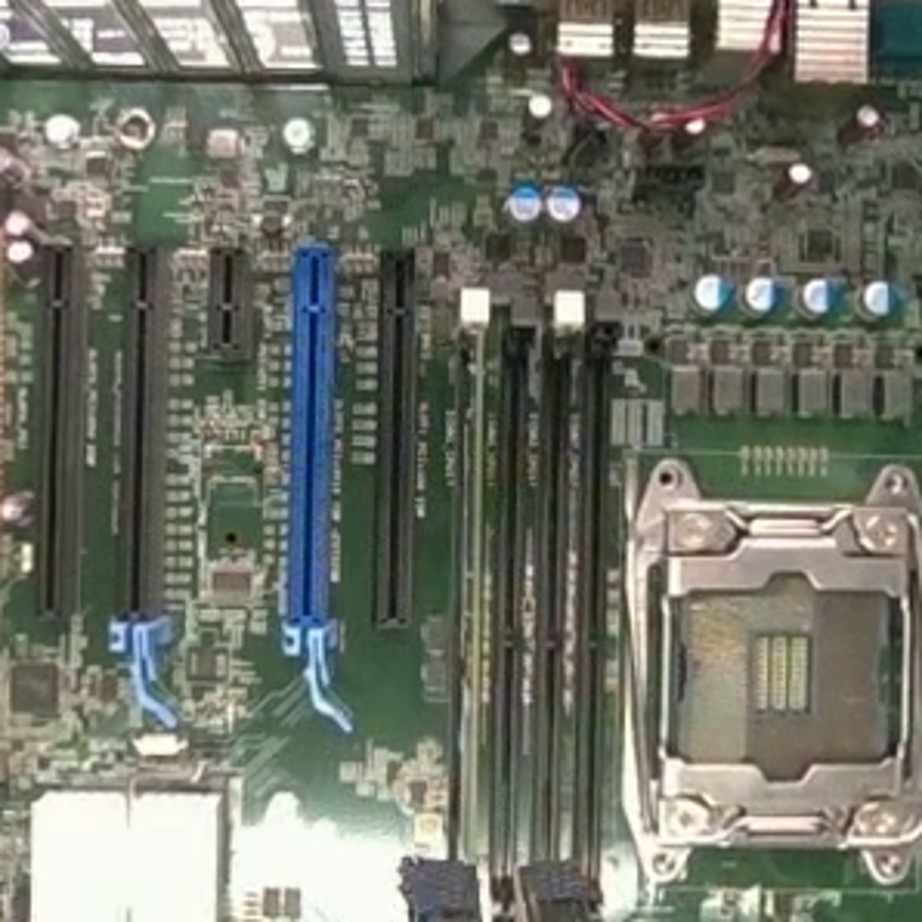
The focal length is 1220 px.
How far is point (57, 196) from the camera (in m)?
0.302
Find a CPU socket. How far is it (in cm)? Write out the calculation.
Pixel: (787, 713)
Opposite edges: (788, 844), (793, 504)
Size in pixels = √((793 − 788)² + (844 − 504)²) = 340 px
True size ≈ 8.3 cm
Distance from the camera = focal length × true size / size in pixels = 1220 × 8.3 / 340 = 29.8 cm
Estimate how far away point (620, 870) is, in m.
0.299
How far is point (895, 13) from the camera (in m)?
0.289
